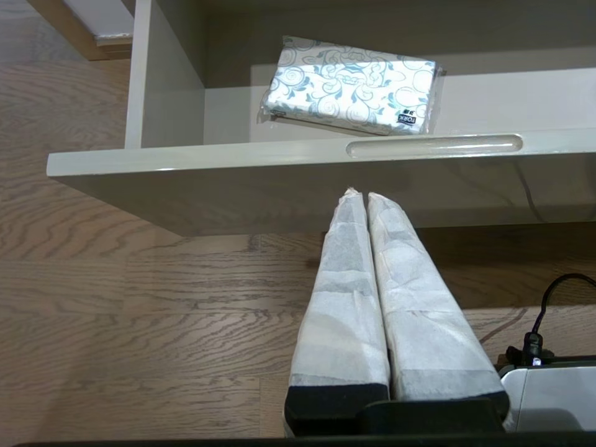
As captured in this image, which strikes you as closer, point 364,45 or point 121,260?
point 364,45

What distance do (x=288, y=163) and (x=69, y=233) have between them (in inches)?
33.16

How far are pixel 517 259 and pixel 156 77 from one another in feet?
2.52

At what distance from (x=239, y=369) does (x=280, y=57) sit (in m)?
0.61

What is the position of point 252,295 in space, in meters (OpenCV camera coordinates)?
(-0.095, 0.155, 0.872)

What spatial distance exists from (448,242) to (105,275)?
29.85 inches

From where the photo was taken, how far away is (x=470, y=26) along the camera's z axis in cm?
51.9

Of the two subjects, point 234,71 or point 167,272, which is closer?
point 234,71

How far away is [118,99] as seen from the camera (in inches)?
40.25

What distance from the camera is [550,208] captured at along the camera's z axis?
15.13 inches

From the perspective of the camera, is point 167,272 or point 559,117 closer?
point 559,117

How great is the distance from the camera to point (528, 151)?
26.9 centimetres

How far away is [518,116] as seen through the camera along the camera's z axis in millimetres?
486

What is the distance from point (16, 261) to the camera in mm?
954

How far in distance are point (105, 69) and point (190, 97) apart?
710 millimetres

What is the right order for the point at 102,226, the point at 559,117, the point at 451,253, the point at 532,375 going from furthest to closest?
1. the point at 102,226
2. the point at 451,253
3. the point at 532,375
4. the point at 559,117

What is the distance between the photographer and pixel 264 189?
33.8 cm

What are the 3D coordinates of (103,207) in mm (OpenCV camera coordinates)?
(-438, -36, 949)

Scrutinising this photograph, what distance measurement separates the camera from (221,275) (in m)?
0.89

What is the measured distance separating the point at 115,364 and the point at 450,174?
2.718ft

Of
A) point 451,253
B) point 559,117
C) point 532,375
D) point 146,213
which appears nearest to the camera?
point 146,213

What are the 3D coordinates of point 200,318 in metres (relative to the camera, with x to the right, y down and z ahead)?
(-0.205, 0.204, 0.873)

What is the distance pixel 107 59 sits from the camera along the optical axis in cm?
106.4
